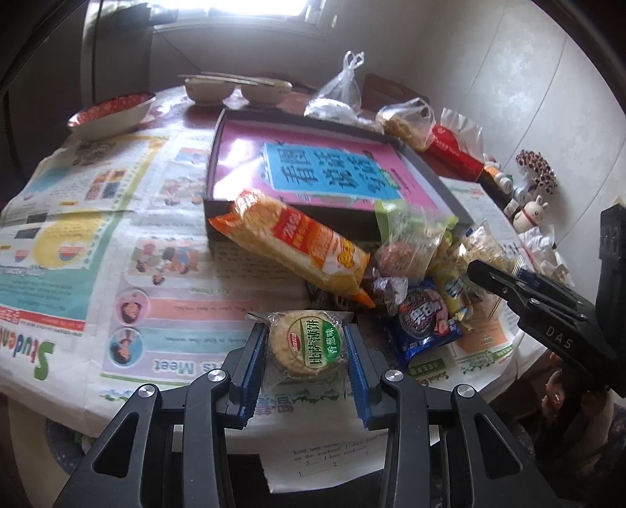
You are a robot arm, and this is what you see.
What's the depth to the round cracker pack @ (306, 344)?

About 0.107 meters.

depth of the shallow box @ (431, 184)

About 0.316 meters.

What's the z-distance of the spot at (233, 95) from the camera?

About 0.472 meters.

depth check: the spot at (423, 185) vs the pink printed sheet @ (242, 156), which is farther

The spot at (423, 185).

